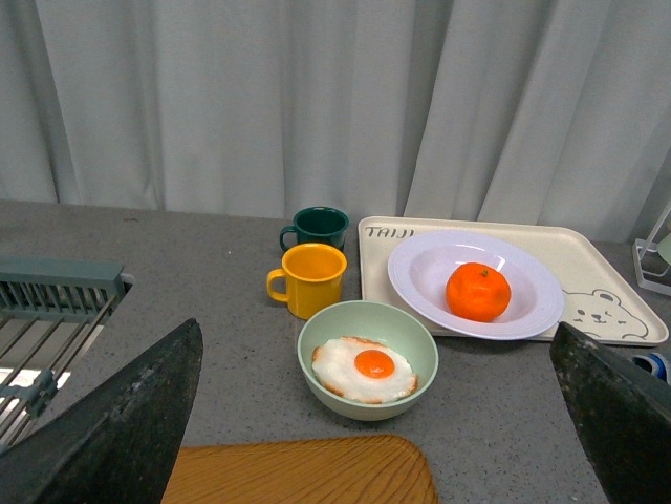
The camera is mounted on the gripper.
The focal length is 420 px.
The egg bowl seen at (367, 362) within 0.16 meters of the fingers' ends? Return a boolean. False
